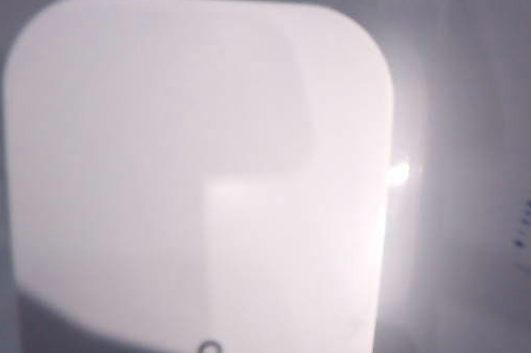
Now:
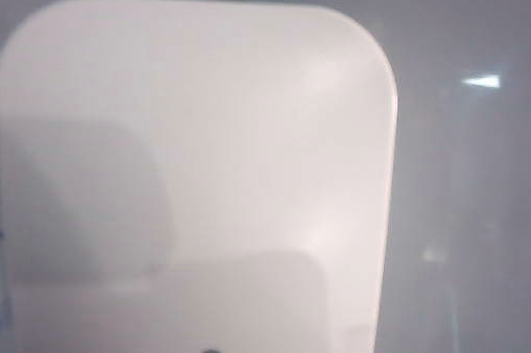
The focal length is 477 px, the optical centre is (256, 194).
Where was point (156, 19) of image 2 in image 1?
moved
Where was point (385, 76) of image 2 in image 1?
moved
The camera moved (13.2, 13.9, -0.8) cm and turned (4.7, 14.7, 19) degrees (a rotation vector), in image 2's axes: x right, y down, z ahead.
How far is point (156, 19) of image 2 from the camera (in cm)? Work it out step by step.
Same point in image 1: it moved, so can't triangulate
Estimated depth ≈ 7.1 cm
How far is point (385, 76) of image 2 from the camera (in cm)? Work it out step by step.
Same point in image 1: it moved, so can't triangulate
Estimated depth ≈ 8.0 cm
